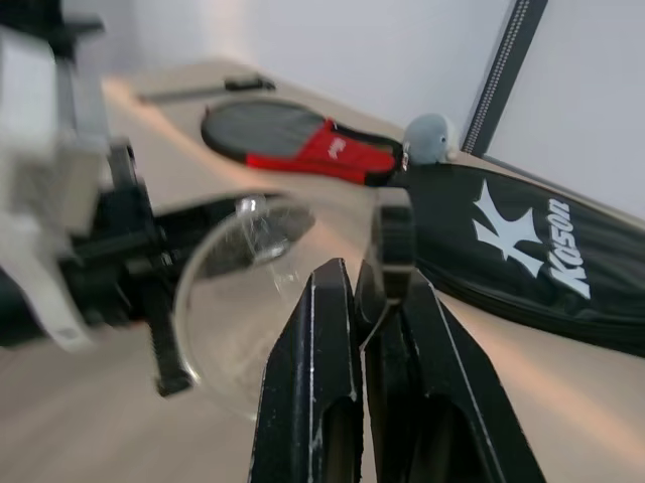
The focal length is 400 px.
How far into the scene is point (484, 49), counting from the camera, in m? 0.697m.
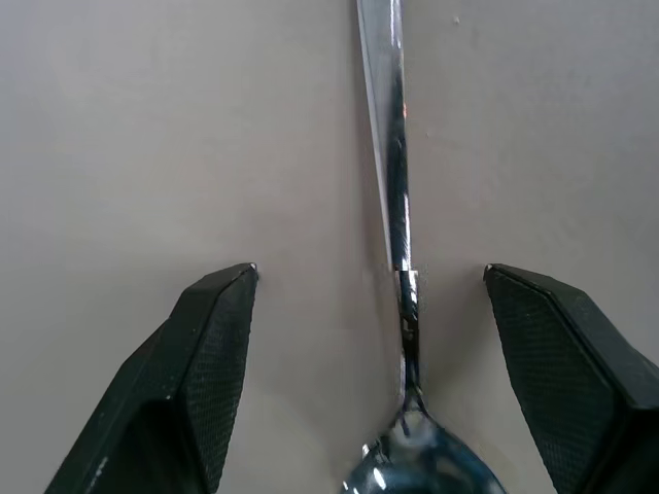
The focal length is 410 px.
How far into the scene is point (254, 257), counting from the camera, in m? 0.104m.
